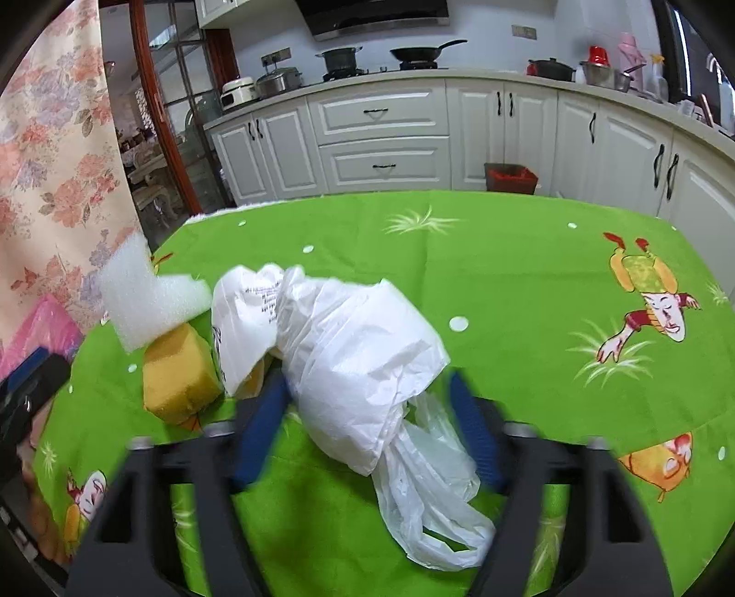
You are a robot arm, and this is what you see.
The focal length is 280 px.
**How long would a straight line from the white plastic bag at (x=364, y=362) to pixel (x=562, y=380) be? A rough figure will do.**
12 cm

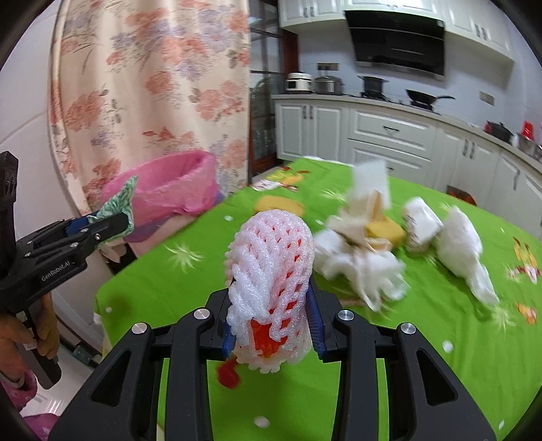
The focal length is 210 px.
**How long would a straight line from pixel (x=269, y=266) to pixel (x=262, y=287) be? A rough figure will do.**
1 cm

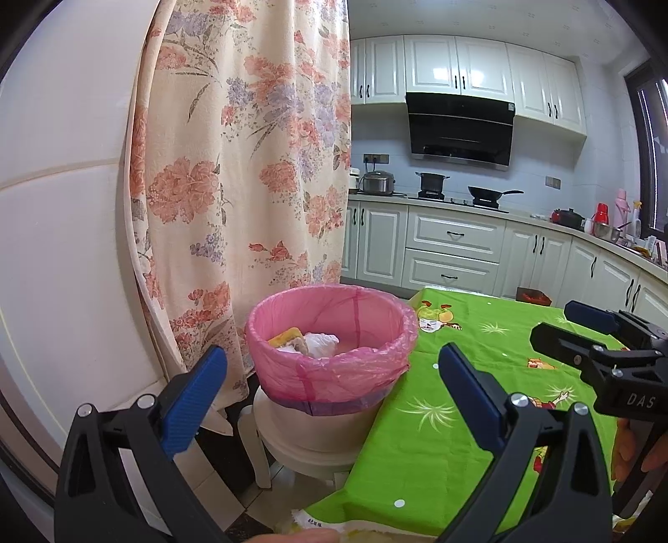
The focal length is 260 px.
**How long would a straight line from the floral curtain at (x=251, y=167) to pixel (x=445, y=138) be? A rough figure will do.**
199 cm

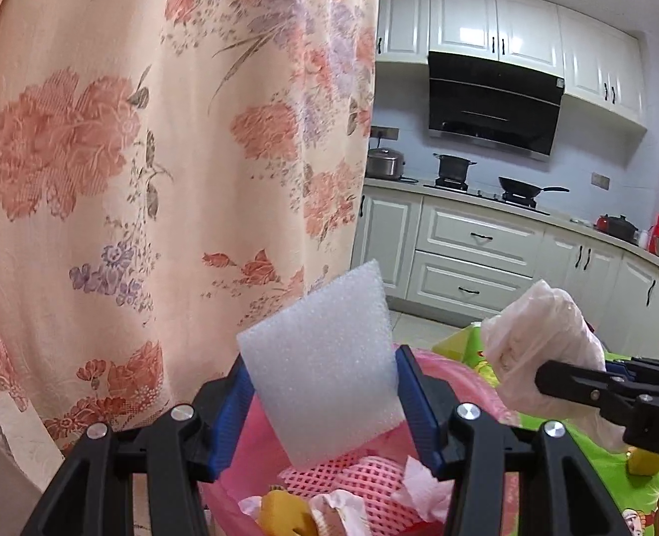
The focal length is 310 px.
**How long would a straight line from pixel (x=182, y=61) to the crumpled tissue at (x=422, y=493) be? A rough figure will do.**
43 cm

